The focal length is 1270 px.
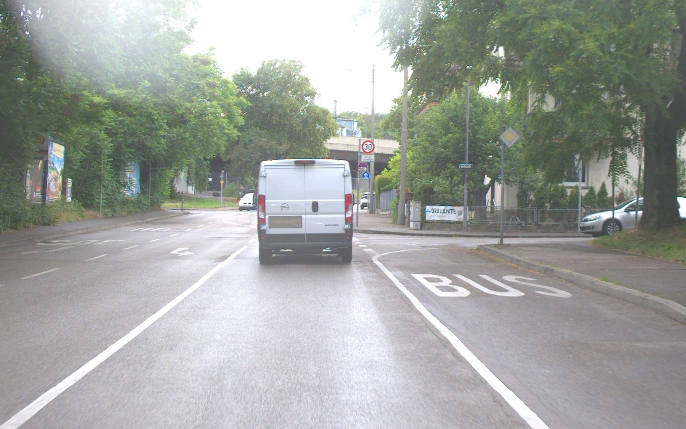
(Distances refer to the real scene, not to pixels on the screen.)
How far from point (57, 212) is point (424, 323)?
34.5 meters

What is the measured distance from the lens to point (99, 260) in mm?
28418

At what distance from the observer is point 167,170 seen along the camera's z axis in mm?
79332

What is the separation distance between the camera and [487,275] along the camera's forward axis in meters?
23.8

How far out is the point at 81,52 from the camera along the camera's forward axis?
3403 centimetres

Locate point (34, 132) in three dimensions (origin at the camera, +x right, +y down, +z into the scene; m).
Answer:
(-9.67, -2.55, 39.83)

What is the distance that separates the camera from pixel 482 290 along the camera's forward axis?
65.2ft

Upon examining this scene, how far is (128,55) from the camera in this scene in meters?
40.2

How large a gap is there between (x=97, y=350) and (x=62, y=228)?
3261 cm

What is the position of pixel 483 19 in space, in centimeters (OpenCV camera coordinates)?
(328, -453, 2975)

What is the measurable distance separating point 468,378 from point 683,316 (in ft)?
19.2

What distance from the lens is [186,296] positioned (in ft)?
61.2

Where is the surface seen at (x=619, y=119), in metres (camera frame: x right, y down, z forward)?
(7.25, -2.49, 33.43)

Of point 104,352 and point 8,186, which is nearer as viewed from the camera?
point 104,352

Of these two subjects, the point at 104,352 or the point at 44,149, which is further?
the point at 44,149

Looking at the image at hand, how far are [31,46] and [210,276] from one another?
41.6 ft

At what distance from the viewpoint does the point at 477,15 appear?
30052 mm

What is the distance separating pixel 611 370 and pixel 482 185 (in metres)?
49.2

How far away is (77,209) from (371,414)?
4609cm

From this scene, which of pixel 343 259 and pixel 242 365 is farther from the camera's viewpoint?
pixel 343 259

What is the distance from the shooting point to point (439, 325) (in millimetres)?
14916

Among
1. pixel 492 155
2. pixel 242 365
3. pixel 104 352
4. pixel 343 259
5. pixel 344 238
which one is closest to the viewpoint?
pixel 242 365

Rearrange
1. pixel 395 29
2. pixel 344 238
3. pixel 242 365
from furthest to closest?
1. pixel 395 29
2. pixel 344 238
3. pixel 242 365
